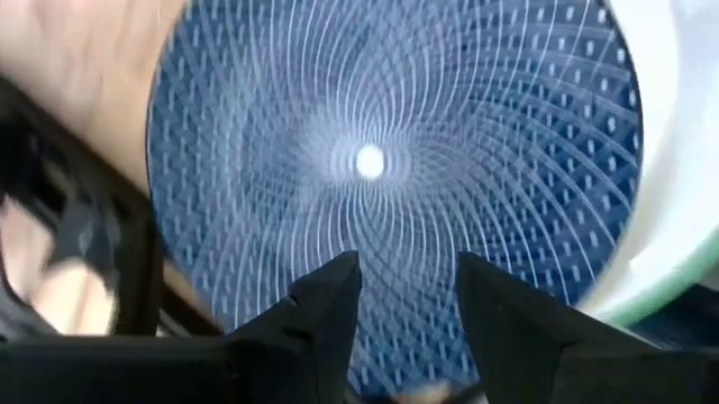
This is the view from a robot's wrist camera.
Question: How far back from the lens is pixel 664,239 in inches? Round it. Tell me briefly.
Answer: It's 6 in away.

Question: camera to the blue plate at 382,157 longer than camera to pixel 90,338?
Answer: yep

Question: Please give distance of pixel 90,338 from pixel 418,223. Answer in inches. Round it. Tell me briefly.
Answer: ~7 in

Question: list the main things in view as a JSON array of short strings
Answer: ["blue plate with white curved line pattern", "black gripper fingers", "white rounded object with green rim", "dark frame-like object at left", "light tan surface"]

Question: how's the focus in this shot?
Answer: soft, blurry overall

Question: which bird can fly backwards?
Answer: hummingbird

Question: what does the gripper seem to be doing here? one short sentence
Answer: It seems to be reaching toward a patterned plate, maybe to pick it up.

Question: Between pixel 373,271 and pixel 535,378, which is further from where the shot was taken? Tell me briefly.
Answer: Pixel 373,271, it's more distant.

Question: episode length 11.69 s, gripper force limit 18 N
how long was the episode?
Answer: The episode was 11.69 s long.

